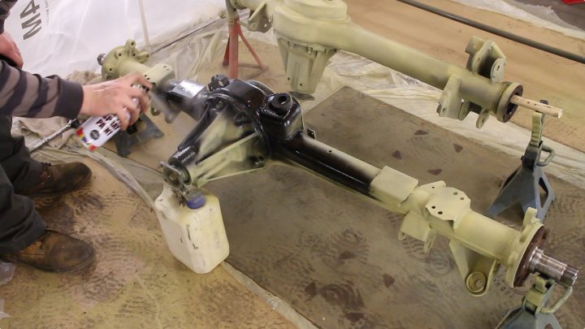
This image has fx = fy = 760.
Measured from the camera, is the work boot at x=59, y=179 farther than the spot at x=112, y=111?
A. Yes
B. No
A
Measured from the camera, is the spot at x=392, y=195 farther than the metal support stand at x=528, y=179?
A. No
B. Yes
A
Measured from the camera, is the red jack stand at x=234, y=50 farther than the spray paint can?
A. No
B. Yes
B
Measured from the camera, is the white plastic container farther than the spot at x=252, y=191?
A. Yes
B. No
B
Give an estimate of the distance between the spot at x=392, y=195 and the metal support stand at x=528, y=179.
A. 0.64 m
B. 1.37 m
C. 2.94 m
D. 6.31 m
A
Length of the straight line joining the spray paint can at x=101, y=128 and the white plastic container at x=193, y=231?
A. 0.39 m
B. 0.66 m
A
What distance is the spot at x=505, y=127 from the camera at?
A. 5.65 m
B. 2.87 m
C. 11.12 m
D. 21.90 m
B
